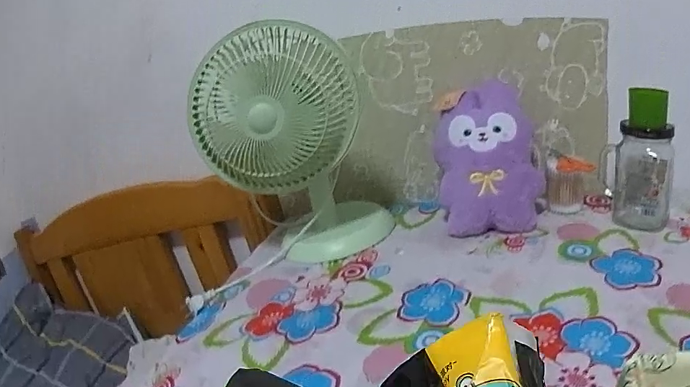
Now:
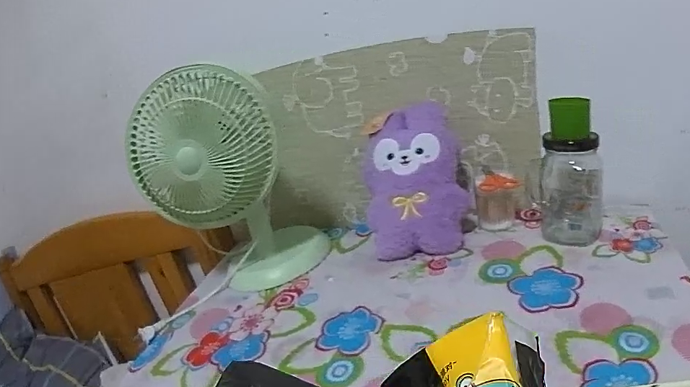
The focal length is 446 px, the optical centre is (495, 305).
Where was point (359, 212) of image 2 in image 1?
[420, 191]
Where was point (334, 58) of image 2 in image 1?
[406, 32]
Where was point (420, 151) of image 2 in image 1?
[498, 130]
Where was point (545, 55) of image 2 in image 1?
[617, 46]
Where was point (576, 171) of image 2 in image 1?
[650, 158]
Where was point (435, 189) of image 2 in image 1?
[513, 167]
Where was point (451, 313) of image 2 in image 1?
[537, 288]
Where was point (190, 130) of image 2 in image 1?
[266, 87]
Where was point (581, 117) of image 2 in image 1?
[659, 107]
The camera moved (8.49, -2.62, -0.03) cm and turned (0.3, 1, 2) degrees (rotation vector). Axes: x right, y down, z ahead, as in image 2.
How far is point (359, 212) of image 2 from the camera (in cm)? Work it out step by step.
Match in image 1: (420, 191)
Lens distortion: too large to triangulate
Depth ≈ 70.3 cm
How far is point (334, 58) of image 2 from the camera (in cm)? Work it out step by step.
Match in image 1: (406, 32)
Lens distortion: too large to triangulate
Depth ≈ 55.8 cm
